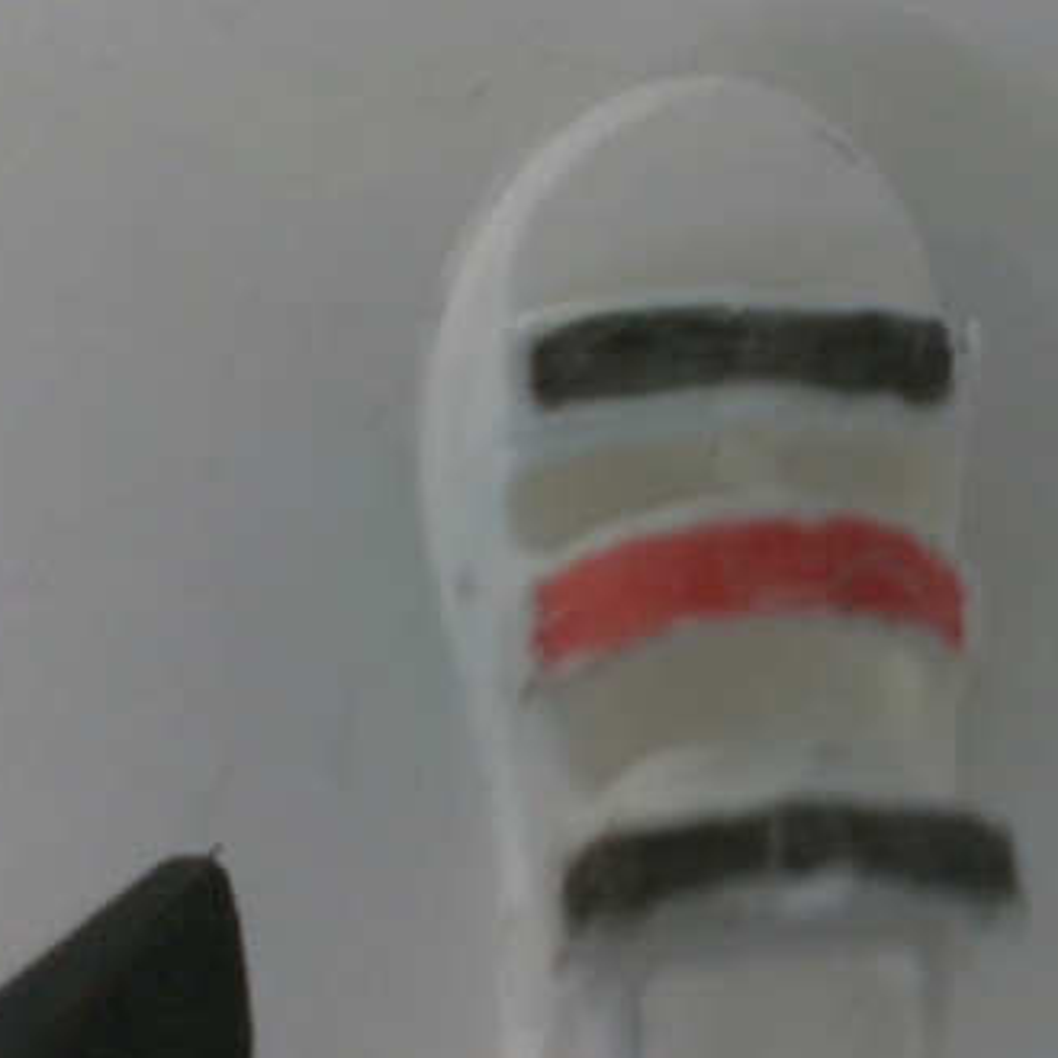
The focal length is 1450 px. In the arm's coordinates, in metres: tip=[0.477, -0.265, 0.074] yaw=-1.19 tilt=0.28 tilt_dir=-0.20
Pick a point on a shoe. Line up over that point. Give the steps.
Shoe: at (728, 606)
Spot straight below the gripper: (679, 872)
Offset right in the image ≈ 0.007 m
Offset up in the image ≈ 0.023 m
Image right, in the arm's axes = (cos(yaw), sin(yaw)) = (cos(-1.19), sin(-1.19)) = (0.372, -0.928)
Image up, in the arm's axes = (-sin(yaw), cos(yaw)) = (0.928, 0.372)
Move = offset right · image right + offset up · image up = 0.007 · (0.372, -0.928) + 0.023 · (0.928, 0.372) = (0.024, 0.002) m
Goal = tip + move = (0.477, -0.265) + (0.024, 0.002) = (0.501, -0.263) m
Length of the move = √(0.024² + 0.002²) = 0.024 m
Lined up before moving (within 0.02 m)? 0.024 ≥ 0.02, so no
